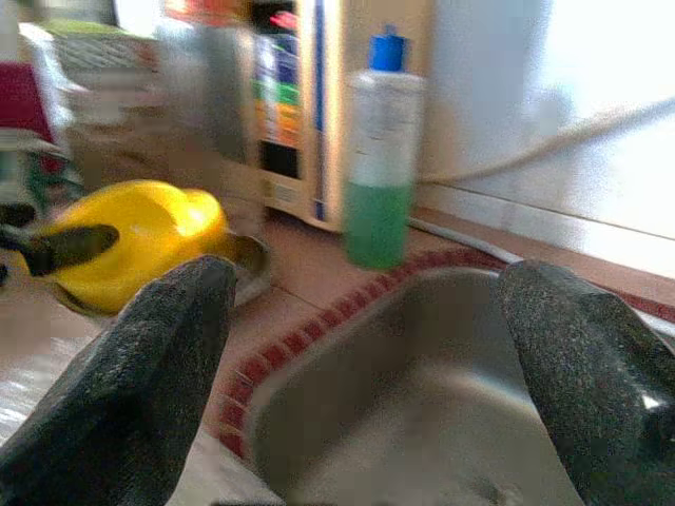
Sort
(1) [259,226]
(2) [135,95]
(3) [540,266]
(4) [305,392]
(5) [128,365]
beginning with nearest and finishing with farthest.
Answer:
(5) [128,365] → (3) [540,266] → (4) [305,392] → (2) [135,95] → (1) [259,226]

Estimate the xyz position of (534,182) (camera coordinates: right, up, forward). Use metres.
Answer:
(0.212, 0.070, 0.452)

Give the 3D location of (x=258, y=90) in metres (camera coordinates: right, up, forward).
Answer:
(-0.077, 0.157, 0.419)

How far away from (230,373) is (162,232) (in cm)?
12.3

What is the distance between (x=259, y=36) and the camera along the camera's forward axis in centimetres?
39.8

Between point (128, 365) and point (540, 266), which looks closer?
point (128, 365)

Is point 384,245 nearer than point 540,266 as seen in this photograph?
No

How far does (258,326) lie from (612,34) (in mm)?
394

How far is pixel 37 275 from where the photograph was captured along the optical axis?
10.49 inches

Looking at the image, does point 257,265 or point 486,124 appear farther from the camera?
point 486,124

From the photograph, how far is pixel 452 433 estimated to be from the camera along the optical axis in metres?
0.413

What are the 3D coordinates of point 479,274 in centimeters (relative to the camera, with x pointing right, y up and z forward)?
(14.3, -2.7, 42.3)

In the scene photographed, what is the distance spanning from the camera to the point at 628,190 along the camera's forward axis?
39.9 centimetres

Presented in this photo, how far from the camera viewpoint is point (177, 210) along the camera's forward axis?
1.059ft

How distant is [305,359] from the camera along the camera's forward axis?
30.4 cm

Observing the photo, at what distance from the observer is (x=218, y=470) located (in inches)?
7.42

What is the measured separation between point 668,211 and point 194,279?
44.9 centimetres

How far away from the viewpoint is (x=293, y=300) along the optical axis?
34.5 cm

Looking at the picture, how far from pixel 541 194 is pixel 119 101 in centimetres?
43.5

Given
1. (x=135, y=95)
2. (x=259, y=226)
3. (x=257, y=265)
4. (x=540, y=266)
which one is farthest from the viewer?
(x=259, y=226)

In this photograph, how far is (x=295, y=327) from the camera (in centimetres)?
31.6

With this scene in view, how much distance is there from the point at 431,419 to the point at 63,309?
13.66 inches

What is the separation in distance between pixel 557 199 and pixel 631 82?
0.122 m
